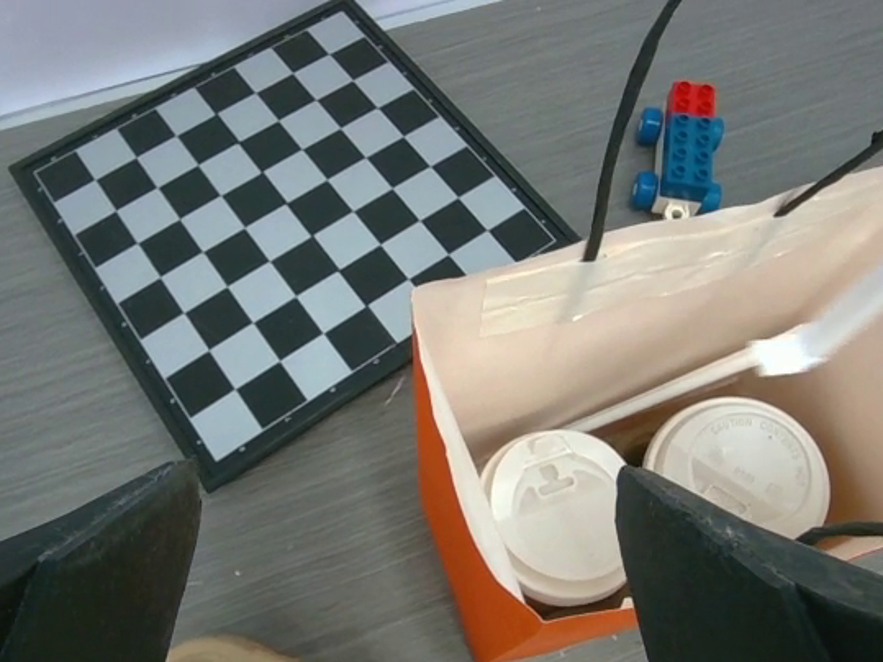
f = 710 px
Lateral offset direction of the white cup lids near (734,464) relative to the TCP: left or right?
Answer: right
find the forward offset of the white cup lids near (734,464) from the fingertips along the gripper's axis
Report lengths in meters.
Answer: 0.118
